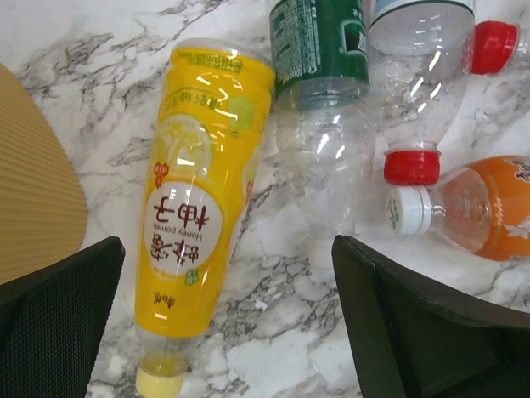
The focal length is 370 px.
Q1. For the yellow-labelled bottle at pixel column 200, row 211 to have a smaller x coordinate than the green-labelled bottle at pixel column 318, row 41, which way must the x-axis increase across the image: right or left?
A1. right

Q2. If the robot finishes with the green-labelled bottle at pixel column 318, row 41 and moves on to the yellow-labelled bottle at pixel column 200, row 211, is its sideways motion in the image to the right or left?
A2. left

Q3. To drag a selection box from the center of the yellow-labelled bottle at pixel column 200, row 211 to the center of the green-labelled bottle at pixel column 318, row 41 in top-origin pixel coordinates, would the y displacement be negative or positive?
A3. negative

